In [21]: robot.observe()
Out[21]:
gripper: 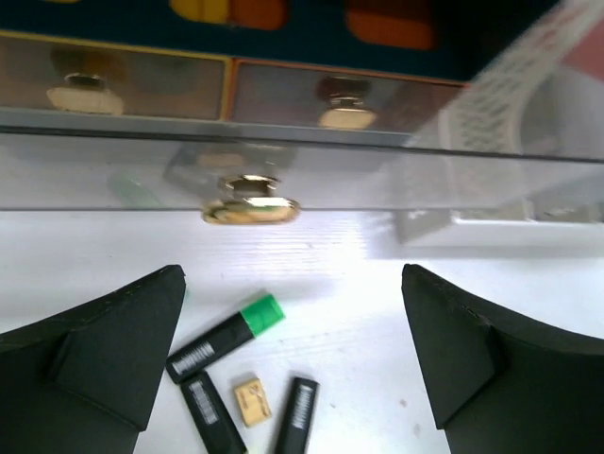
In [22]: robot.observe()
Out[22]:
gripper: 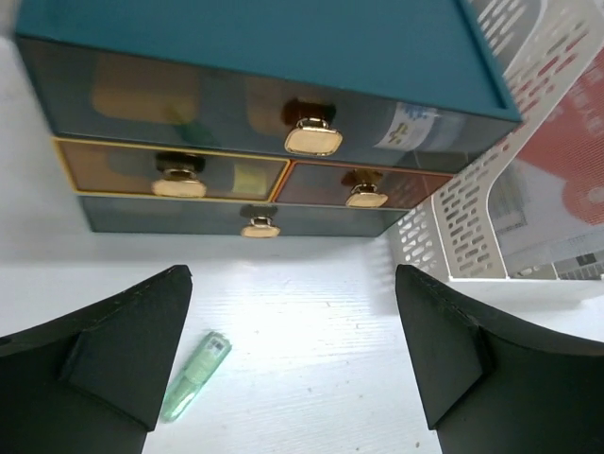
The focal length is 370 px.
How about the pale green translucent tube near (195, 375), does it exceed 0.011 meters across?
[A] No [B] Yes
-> [B]
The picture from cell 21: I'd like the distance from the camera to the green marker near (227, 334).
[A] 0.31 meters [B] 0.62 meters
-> [A]
